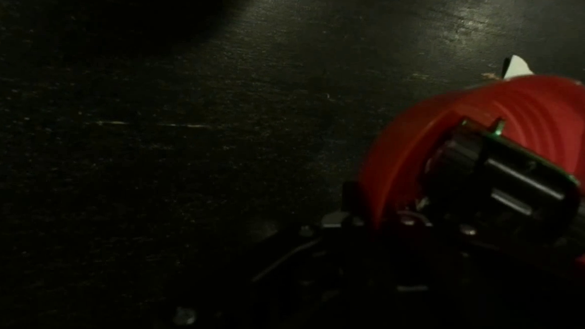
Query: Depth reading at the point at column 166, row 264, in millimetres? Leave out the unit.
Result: 240
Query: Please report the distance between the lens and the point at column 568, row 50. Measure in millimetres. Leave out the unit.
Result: 410
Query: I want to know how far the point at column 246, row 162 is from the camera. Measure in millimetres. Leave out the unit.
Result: 259
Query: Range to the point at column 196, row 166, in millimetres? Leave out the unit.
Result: 245
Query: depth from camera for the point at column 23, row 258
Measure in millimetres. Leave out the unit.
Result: 208
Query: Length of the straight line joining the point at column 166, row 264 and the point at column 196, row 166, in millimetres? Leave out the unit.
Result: 67
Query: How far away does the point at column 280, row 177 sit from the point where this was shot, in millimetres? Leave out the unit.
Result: 271
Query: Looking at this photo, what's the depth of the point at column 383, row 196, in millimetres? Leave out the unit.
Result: 143
